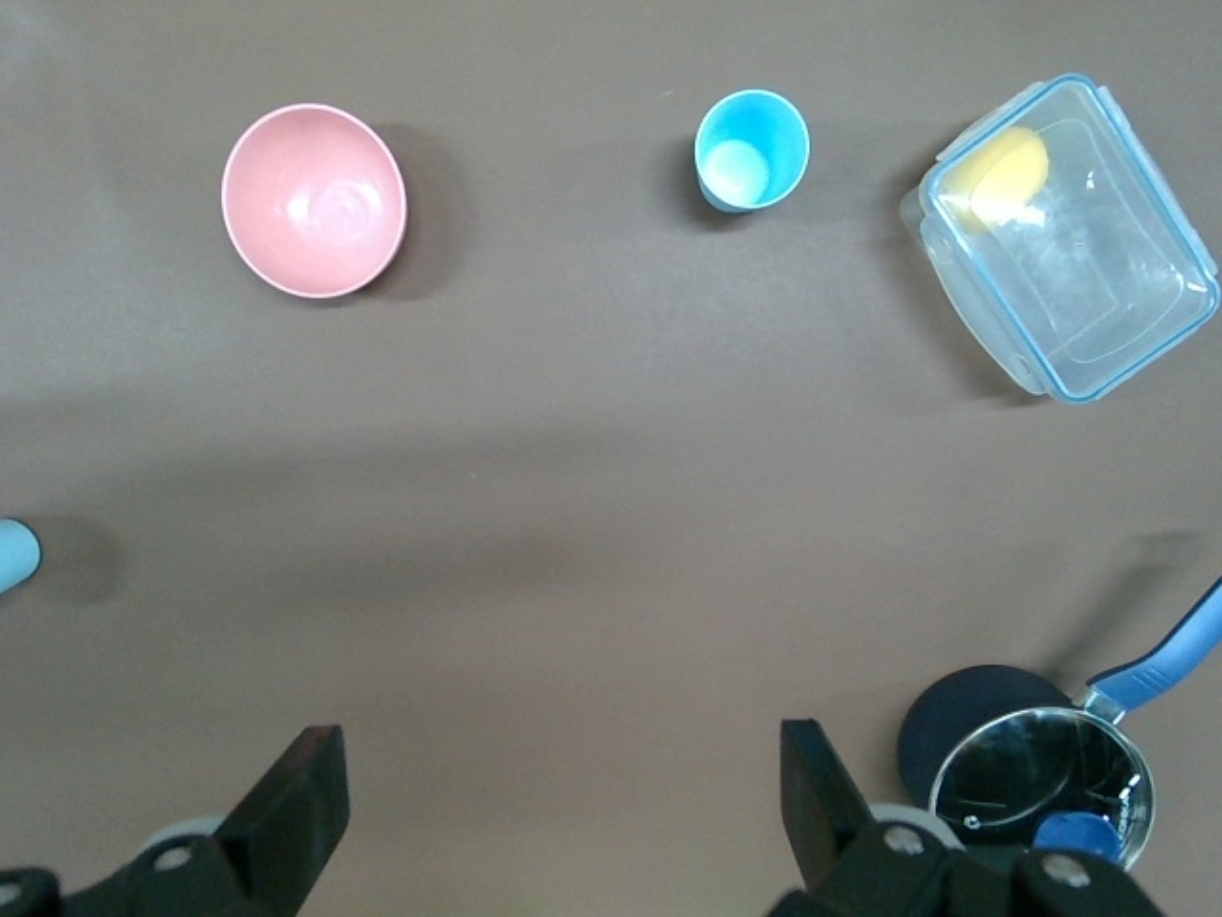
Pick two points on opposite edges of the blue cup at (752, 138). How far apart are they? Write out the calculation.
Actual size ≈ 9.1 cm
Opposite edges: (752, 90), (752, 209)
Size in pixels = 209 - 90 = 119 px
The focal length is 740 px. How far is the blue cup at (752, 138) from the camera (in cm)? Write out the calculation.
Distance = focal length * actual size / size in pixels = 740 * 9.1 / 119 = 56.6 cm
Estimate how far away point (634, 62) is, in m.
0.560
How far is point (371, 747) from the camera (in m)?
0.658
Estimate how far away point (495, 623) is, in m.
0.635
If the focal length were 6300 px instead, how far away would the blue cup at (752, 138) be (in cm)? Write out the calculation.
Distance = focal length * actual size / size in pixels = 6300 * 9.1 / 119 = 481.8 cm
